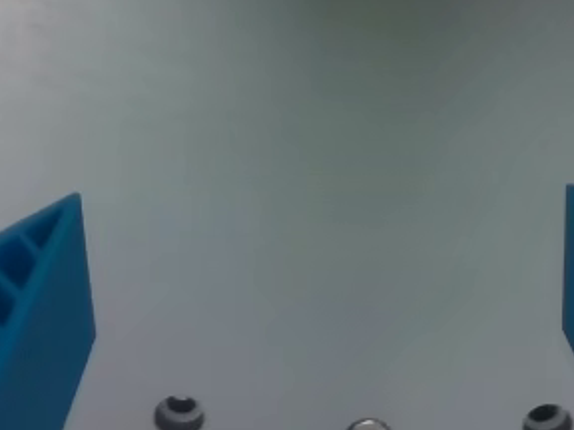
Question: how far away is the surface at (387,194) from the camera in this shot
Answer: Approximately 410mm

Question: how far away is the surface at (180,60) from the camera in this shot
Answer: Approximately 390mm

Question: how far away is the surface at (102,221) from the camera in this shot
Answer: Approximately 414mm

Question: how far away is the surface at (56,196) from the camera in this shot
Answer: Approximately 410mm

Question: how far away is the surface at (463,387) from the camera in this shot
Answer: Approximately 441mm

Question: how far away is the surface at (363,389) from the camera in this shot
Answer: Approximately 442mm

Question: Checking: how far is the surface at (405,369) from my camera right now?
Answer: Approximately 438mm

